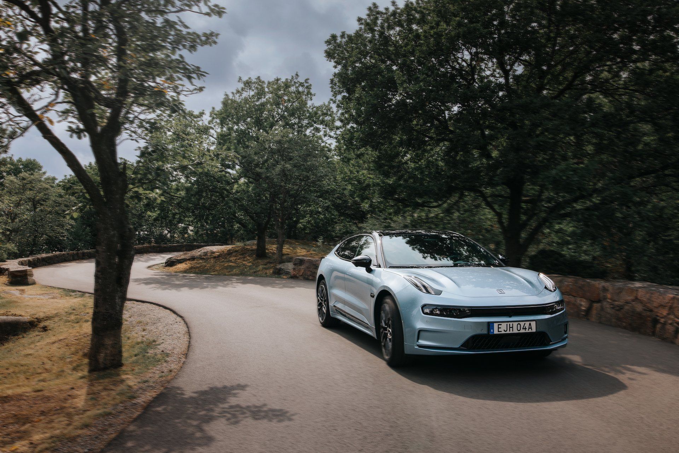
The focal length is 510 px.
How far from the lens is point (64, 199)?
40.6m

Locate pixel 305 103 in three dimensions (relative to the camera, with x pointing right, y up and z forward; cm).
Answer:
(-180, 645, 2698)

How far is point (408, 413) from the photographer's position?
4406 mm

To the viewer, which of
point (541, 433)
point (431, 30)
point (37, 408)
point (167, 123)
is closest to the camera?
point (541, 433)

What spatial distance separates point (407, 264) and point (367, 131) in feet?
28.9

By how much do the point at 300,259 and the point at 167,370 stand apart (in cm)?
1307

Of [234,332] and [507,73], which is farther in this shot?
[507,73]

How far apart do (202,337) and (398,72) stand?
873cm

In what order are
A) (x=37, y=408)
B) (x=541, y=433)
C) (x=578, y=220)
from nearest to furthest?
1. (x=541, y=433)
2. (x=37, y=408)
3. (x=578, y=220)

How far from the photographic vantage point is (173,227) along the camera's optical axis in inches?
1806

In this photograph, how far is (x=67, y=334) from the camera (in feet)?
29.2

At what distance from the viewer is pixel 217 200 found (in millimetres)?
25109

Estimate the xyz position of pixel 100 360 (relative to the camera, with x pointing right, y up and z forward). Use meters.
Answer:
(-2.87, -1.61, 6.16)

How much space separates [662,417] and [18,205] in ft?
151

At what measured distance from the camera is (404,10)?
14742 millimetres

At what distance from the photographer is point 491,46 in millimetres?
12727

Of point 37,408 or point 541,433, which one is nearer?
point 541,433

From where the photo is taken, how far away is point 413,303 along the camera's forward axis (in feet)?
18.5

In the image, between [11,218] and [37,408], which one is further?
[11,218]

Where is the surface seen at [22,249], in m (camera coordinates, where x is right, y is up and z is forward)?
(-24.09, -1.78, 39.03)

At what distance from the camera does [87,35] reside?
6.32 meters

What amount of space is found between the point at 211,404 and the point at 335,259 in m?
4.19

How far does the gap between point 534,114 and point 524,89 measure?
1.34m
